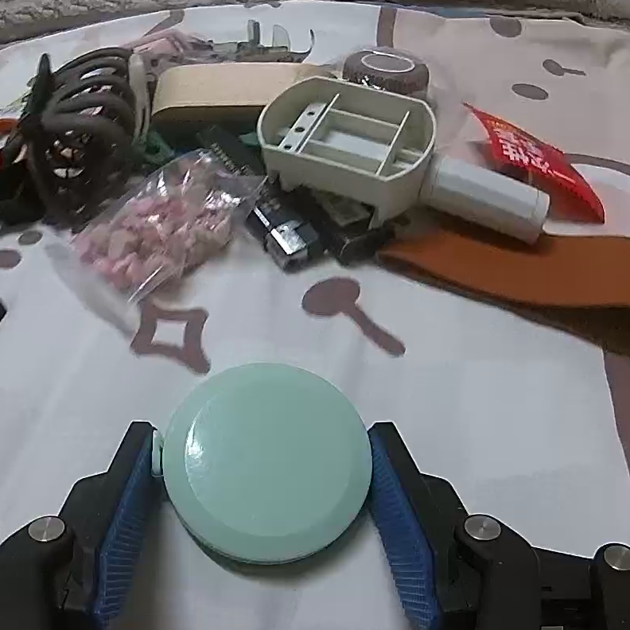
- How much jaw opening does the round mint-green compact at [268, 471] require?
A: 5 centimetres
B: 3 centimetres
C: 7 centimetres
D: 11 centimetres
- A
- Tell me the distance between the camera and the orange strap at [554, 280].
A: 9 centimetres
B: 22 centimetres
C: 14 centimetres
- C
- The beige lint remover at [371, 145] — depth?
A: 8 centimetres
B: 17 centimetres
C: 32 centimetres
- B
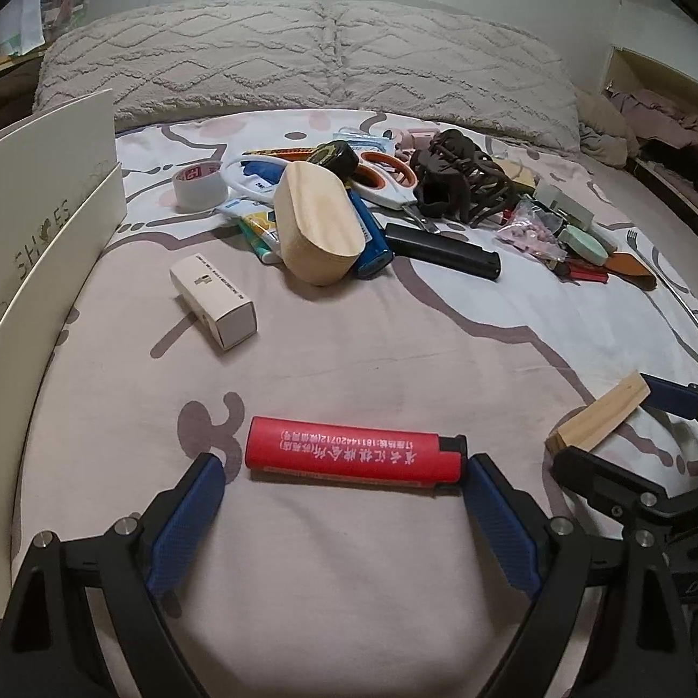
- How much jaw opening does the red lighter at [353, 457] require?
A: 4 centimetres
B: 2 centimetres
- B
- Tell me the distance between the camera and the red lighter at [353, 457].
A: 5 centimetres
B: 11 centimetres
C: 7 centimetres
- B
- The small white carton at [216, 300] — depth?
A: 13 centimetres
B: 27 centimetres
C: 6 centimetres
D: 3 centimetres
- A
